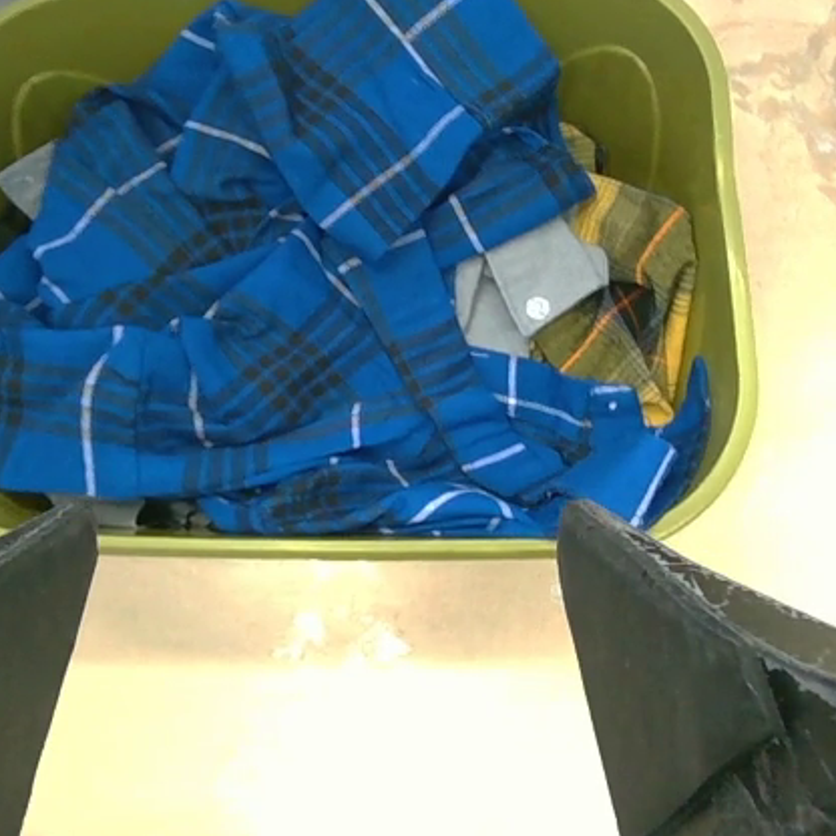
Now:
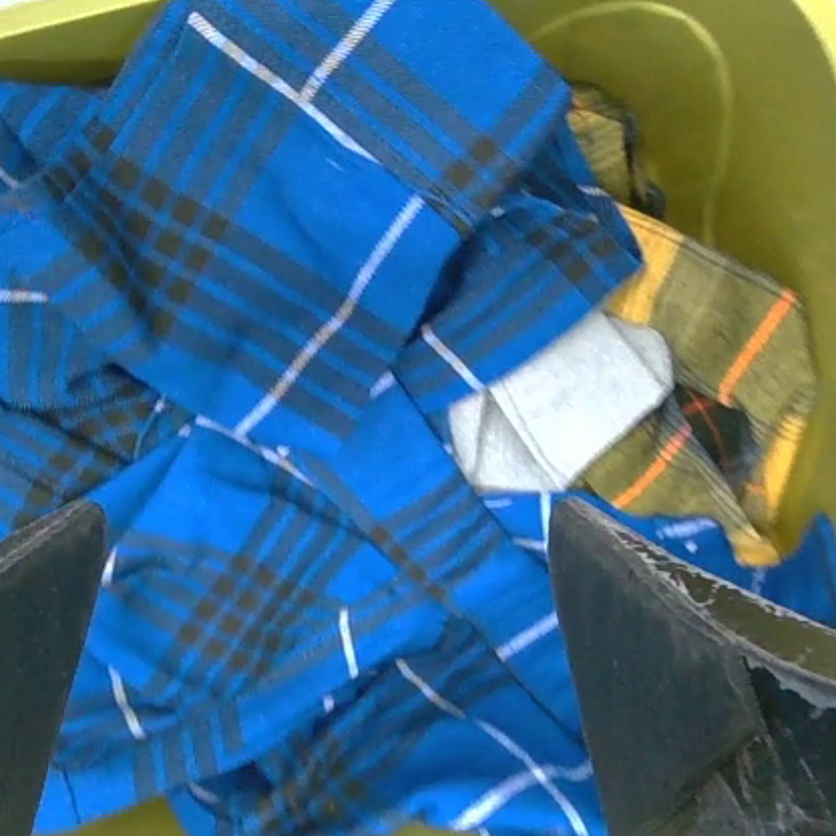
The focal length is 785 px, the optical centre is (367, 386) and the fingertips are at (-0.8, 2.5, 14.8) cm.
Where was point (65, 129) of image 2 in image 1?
[270, 25]
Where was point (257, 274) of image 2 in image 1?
[361, 121]
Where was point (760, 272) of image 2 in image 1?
[665, 196]
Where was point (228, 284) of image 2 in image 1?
[342, 121]
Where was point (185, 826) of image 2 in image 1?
[211, 513]
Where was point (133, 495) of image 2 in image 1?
[237, 270]
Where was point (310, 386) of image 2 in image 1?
[375, 204]
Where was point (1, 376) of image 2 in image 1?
[179, 172]
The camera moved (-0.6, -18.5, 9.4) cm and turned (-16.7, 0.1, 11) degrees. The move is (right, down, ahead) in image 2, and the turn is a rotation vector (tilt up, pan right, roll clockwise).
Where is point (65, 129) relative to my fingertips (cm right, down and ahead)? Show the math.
In image 1: (270, 25)
Lens distortion: small
Corrected for the turn = (270, 25) rotated by (16.7, -0.1, -11) degrees = (143, -271)
Parallax in y = -271 - 129 = -400 px
Pixels from centre = -271 - 386 = -657 px
Depth = (focal length * move down - pixels from centre * move ahead) / parallax = (785 * (-18.5) - (-657) * 9.4) / (-400) = (-14522.5 - (-6175.8)) / (-400) = -8346.7 / (-400) = 20.9 cm
Right of the camera = (x - centre x) * depth / focal length = (65 - 367) * 20.9 / 785 = -8.0 cm
Down from the camera = (y - centre y) * depth / focal length = (129 - 386) * 20.9 / 785 = -6.8 cm
From the fingertips = (right, down, depth) - fingertips = (-8.0, -6.8, 20.9) - (-0.8, 2.5, 14.8) = (-7.2, -9.3, 6.1) cm
Between the fingers? no
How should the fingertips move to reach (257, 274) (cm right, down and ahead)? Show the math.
In image 1: (361, 121)
Lens distortion: small
Corrected for the turn = (361, 121) rotated by (16.7, -0.1, -11) degrees = (276, -162)
Parallax in y = -162 - 274 = -436 px
Pixels from centre = -162 - 386 = -548 px
Depth = (focal length * move down - pixels from centre * move ahead) / parallax = (785 * (-18.5) - (-548) * 9.4) / (-436) = (-14522.5 - (-5151.2)) / (-436) = -9371.3 / (-436) = 21.5 cm
Right of the camera = (x - centre x) * depth / focal length = (257 - 367) * 21.5 / 785 = -3.0 cm
Down from the camera = (y - centre y) * depth / focal length = (274 - 386) * 21.5 / 785 = -3.1 cm
From the fingertips = (right, down, depth) - fingertips = (-3.0, -3.1, 21.5) - (-0.8, 2.5, 14.8) = (-2.2, -5.6, 6.7) cm
Between the fingers? no
